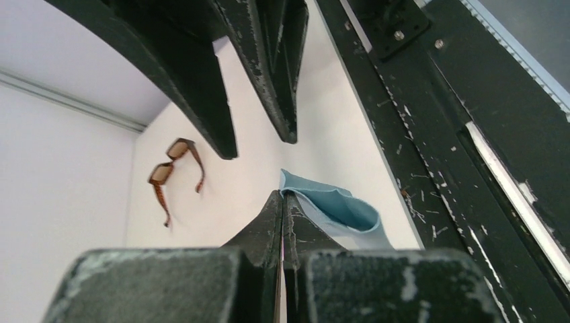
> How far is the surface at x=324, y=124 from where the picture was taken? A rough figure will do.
Approximately 42 centimetres.
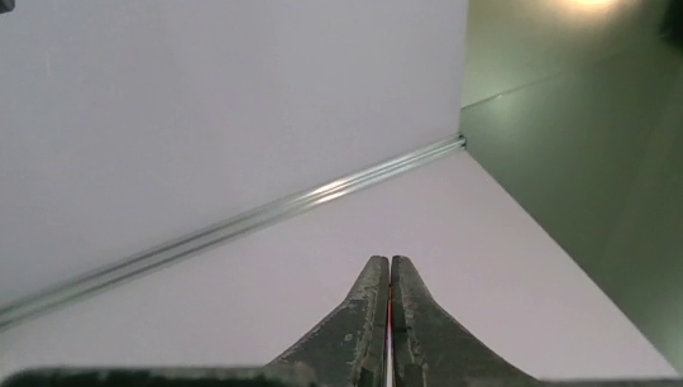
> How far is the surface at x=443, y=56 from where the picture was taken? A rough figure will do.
Approximately 100 centimetres.
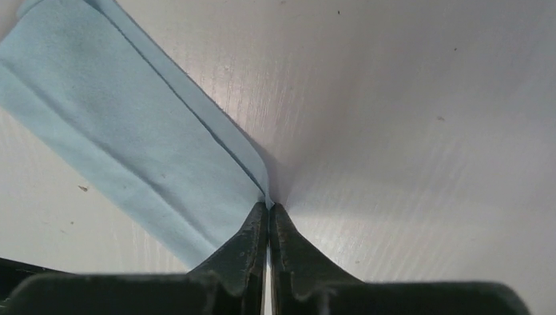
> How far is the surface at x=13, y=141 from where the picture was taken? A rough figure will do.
Approximately 15 centimetres.
